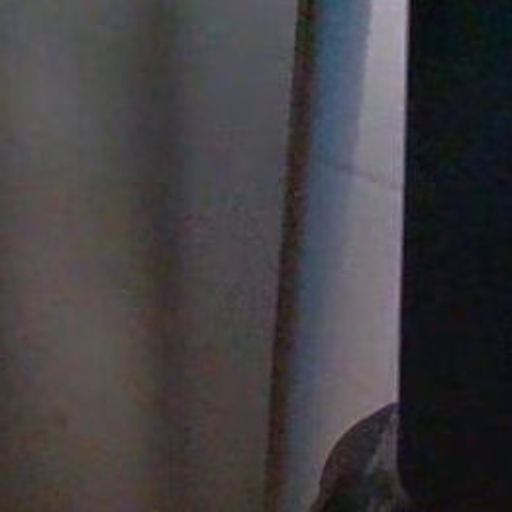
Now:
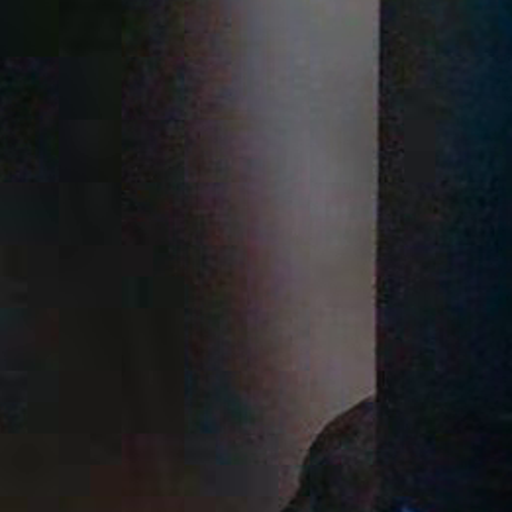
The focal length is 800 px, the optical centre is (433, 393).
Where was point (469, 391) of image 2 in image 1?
on the gripper
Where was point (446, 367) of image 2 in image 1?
on the gripper
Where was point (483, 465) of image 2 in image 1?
on the gripper
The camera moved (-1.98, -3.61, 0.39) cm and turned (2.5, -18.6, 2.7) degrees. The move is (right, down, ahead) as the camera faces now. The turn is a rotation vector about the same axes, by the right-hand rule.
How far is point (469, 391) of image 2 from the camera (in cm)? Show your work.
Same point in image 1: it moves with the camera, so can't triangulate
Depth by eye ≈ 5.8 cm
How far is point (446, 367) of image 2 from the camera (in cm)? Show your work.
Same point in image 1: it moves with the camera, so can't triangulate
Depth by eye ≈ 5.8 cm
